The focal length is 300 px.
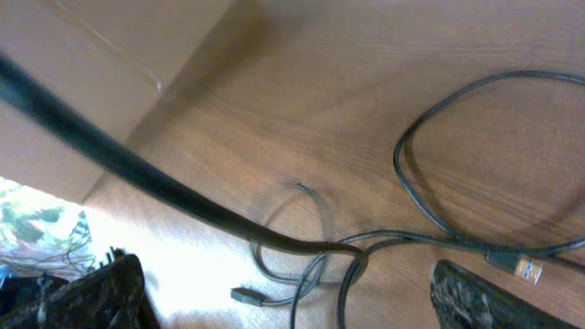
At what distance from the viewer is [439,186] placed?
276mm

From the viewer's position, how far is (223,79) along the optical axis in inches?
25.97

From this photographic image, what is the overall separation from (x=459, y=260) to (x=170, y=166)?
0.534m

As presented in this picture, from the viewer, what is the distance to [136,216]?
59.0 centimetres

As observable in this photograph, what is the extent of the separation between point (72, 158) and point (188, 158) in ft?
1.348

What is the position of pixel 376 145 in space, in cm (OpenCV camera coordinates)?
(9.9, -2.0, 34.0)

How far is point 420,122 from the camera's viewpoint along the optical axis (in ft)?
1.051

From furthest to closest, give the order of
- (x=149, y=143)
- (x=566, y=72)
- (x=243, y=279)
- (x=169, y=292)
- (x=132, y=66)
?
(x=132, y=66) → (x=149, y=143) → (x=169, y=292) → (x=243, y=279) → (x=566, y=72)

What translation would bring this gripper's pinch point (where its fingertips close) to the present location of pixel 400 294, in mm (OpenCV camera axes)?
(95, 77, 157)

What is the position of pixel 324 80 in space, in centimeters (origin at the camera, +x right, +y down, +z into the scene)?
(5.3, -12.5, 45.0)

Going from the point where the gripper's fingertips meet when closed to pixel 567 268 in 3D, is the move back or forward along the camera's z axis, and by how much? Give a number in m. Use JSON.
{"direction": "forward", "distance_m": 0.106}

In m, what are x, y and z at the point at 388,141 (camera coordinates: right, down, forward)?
(0.111, -0.025, 0.334)

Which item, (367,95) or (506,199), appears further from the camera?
(367,95)

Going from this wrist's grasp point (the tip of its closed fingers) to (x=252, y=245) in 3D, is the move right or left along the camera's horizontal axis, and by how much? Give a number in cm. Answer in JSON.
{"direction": "left", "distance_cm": 4.7}

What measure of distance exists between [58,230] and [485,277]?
258.2 centimetres

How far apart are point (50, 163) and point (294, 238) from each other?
0.728 meters

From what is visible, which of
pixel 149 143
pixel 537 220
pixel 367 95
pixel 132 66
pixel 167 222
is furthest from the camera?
pixel 132 66

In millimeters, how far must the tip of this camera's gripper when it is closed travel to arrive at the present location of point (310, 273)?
231

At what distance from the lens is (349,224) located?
0.312 metres

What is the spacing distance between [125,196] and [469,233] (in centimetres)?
66.6

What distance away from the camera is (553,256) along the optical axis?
207 millimetres

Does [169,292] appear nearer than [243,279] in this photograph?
No

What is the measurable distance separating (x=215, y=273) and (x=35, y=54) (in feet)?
2.220

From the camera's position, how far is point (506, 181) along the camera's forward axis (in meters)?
0.246

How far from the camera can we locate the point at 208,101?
0.649 metres

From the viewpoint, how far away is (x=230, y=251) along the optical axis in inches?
15.44

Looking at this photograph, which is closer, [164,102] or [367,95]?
[367,95]
